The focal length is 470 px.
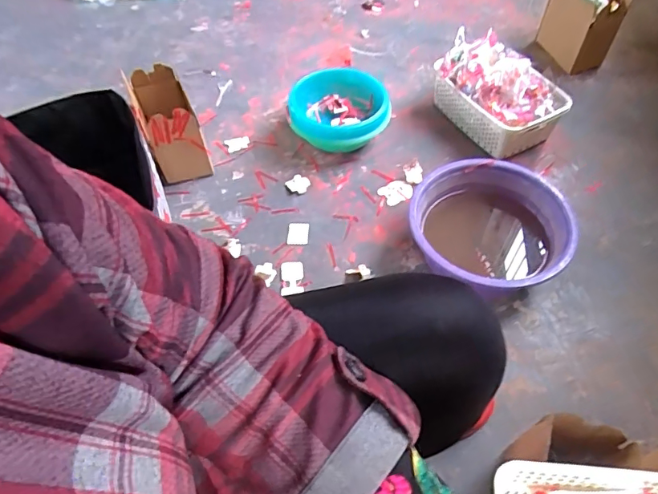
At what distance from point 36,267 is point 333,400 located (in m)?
0.176

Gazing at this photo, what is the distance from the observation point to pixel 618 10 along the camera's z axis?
1.123m

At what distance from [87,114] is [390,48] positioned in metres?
0.830

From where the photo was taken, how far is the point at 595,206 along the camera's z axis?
3.275 ft

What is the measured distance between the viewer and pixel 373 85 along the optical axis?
3.660 ft

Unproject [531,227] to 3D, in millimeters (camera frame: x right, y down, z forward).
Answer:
(400, -39, 920)

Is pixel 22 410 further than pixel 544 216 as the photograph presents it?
No

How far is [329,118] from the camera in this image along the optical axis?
3.628ft

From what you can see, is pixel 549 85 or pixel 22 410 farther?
pixel 549 85

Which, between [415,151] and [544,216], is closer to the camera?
[544,216]

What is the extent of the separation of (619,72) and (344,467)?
1375 mm

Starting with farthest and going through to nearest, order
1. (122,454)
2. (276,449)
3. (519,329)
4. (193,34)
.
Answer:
1. (193,34)
2. (519,329)
3. (276,449)
4. (122,454)

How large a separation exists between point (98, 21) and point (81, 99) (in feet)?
2.665

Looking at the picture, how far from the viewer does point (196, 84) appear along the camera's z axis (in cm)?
128.1

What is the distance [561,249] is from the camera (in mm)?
809

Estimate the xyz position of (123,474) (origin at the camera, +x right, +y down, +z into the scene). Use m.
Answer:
(-0.085, 0.094, 0.193)

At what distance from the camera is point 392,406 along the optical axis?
0.895 ft

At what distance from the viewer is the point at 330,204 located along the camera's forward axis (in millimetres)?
1012

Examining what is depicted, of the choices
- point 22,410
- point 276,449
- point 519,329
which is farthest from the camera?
point 519,329

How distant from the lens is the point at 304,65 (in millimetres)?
1326

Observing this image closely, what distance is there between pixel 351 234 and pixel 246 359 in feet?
2.332

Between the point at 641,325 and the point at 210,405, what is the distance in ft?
2.775

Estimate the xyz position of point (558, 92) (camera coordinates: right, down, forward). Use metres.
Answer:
(0.510, -0.344, 1.036)
